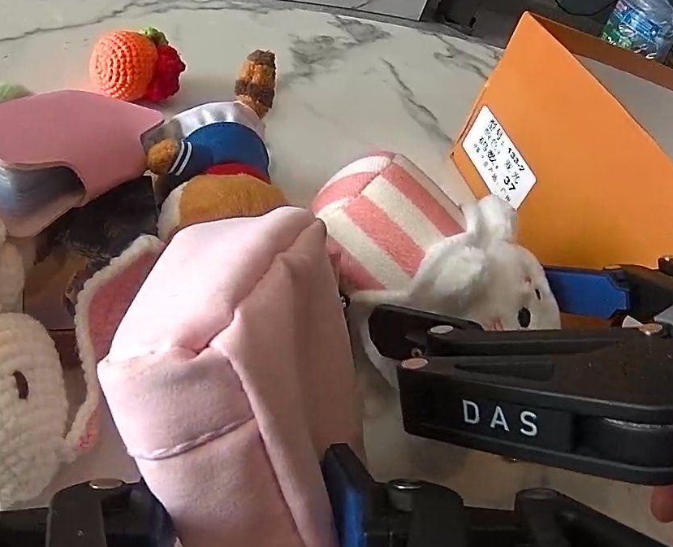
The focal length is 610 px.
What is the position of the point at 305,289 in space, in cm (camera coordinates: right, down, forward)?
(-0.7, 0.4, 13.3)

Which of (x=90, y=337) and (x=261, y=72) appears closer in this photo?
(x=90, y=337)

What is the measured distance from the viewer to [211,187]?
22.4 centimetres

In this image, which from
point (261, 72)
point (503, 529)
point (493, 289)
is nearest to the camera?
point (503, 529)

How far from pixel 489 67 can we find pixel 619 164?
319 millimetres

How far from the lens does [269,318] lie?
11.2cm

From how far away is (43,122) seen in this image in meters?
0.21

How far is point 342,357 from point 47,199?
11.7 centimetres

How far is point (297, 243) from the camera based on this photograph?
13.7 centimetres

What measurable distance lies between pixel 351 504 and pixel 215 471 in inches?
1.03

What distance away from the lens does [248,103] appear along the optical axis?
0.27 meters

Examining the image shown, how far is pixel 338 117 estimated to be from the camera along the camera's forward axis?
0.40 m

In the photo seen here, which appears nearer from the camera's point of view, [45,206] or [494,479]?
[45,206]

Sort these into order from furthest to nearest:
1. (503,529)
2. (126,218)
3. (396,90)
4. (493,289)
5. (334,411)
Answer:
(396,90)
(126,218)
(493,289)
(334,411)
(503,529)

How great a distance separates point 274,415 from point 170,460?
2.1 cm

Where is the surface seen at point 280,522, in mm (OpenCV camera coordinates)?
(-10, 48, 111)

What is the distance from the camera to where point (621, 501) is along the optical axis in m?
0.26

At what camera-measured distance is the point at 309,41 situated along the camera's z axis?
0.47 metres

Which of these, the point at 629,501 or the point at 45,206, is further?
the point at 629,501

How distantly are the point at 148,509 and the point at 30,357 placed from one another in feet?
0.28

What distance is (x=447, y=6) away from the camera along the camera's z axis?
1.77 m

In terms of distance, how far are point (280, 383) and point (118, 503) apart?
0.121ft

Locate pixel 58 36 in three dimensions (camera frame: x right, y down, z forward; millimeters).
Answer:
(-190, -172, 374)
